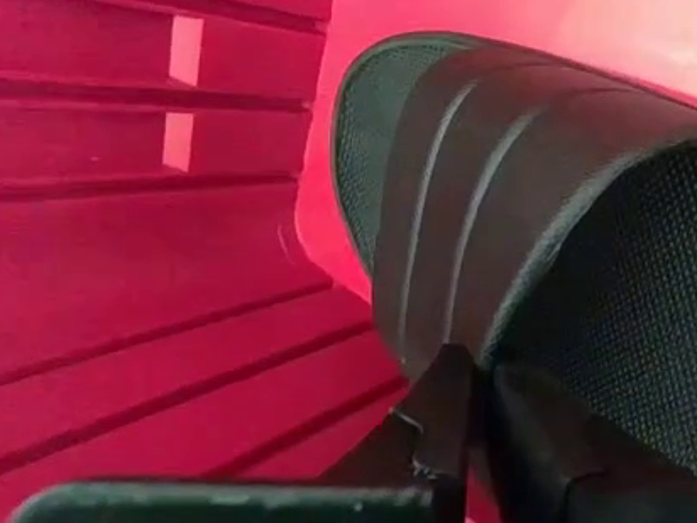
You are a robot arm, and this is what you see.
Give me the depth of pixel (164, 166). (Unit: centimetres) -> About 19.4 centimetres.
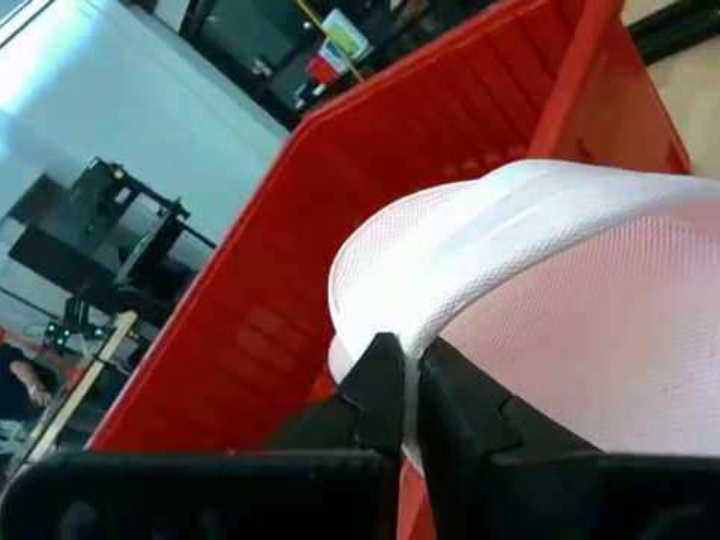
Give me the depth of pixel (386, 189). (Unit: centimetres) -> About 68.7 centimetres.
